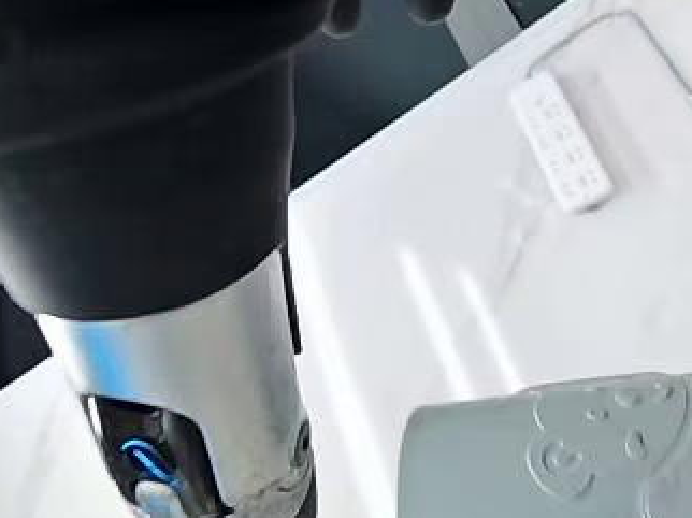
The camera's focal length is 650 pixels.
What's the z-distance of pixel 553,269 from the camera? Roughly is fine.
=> 868 mm
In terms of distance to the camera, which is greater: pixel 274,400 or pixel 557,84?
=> pixel 557,84
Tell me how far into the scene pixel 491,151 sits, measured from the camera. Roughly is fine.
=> 961 mm
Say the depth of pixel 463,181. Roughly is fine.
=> 973 mm
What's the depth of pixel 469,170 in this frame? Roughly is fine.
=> 972 mm
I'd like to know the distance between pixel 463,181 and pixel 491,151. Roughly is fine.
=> 61 mm
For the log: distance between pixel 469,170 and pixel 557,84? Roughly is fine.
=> 177 mm
